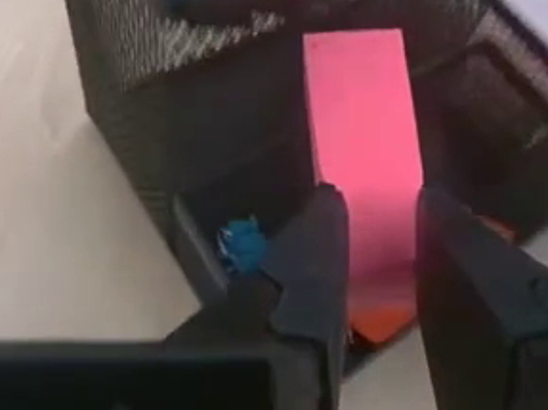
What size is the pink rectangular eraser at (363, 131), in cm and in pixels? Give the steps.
Real size ≈ 5.0 cm
Edges: (351, 31), (385, 301)
Apparent size = √((385 - 351)² + (301 - 31)²) = 272 px
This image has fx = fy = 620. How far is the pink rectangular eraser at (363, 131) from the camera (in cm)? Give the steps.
Depth = focal length · real size / apparent size = 620 · 5.0 / 272 = 11.4 cm
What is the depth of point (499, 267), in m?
0.076
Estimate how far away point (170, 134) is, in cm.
13.3
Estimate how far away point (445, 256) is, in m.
0.082
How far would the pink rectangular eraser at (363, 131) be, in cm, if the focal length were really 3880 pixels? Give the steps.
Depth = focal length · real size / apparent size = 3880 · 5.0 / 272 = 71.3 cm
